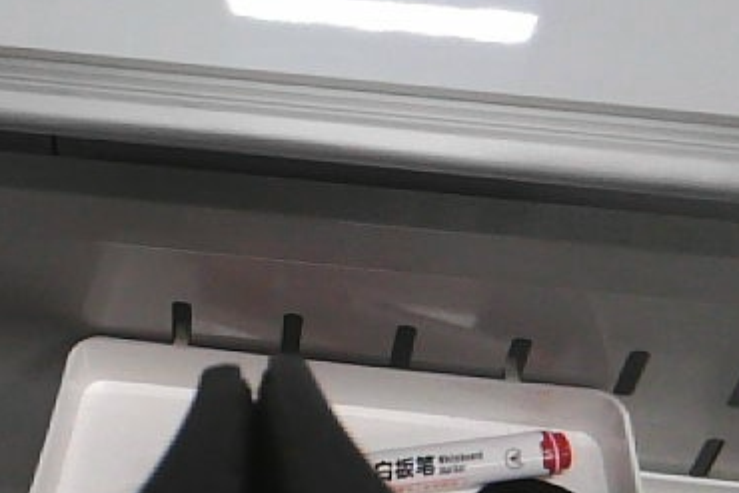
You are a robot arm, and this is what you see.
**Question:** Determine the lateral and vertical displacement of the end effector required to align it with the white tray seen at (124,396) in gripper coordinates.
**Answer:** left by 4.7 centimeters, down by 13.3 centimeters

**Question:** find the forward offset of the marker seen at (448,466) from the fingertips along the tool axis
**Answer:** 18.3 centimeters

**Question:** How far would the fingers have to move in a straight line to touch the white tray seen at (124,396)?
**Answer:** 25.3 centimeters

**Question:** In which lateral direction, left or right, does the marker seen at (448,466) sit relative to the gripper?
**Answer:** right

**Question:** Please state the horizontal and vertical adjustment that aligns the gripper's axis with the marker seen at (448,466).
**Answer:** right by 6.8 centimeters, down by 14.5 centimeters

